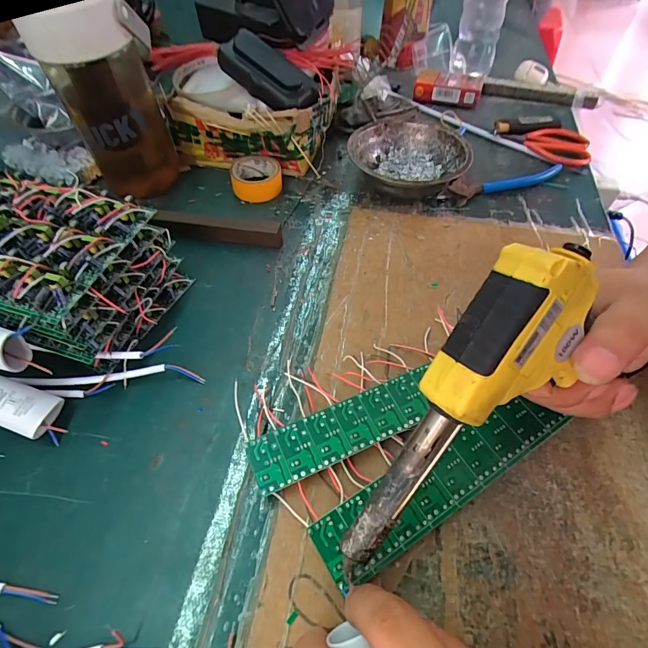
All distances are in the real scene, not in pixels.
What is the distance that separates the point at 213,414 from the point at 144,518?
7.5cm

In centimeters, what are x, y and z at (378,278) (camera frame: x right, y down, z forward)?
(4.9, -4.1, 35.6)

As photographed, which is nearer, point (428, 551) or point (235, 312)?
point (428, 551)

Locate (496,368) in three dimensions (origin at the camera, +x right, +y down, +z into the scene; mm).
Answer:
(72, 19, 166)

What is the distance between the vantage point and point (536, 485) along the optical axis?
250mm

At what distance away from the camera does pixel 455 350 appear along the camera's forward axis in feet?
0.575

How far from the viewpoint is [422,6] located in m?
0.582

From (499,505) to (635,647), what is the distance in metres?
0.085

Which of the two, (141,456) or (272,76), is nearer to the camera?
(141,456)

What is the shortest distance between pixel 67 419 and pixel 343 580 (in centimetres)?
21.6

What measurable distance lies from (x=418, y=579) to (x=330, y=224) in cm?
31.1

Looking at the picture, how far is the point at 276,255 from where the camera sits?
0.380m

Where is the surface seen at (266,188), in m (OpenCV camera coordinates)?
(-0.062, -0.145, 0.421)

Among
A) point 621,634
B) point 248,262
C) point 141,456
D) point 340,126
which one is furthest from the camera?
point 340,126

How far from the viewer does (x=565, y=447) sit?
0.265 meters

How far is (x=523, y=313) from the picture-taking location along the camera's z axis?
0.162m

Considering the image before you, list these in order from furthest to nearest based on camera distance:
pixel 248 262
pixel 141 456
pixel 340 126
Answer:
1. pixel 340 126
2. pixel 248 262
3. pixel 141 456

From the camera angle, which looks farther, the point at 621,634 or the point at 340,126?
the point at 340,126

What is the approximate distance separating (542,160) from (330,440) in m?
0.436

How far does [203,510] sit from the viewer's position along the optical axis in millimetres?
245

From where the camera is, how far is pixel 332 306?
1.101 feet

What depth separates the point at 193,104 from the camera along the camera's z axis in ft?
1.347

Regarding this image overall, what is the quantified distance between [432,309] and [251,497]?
0.202 m
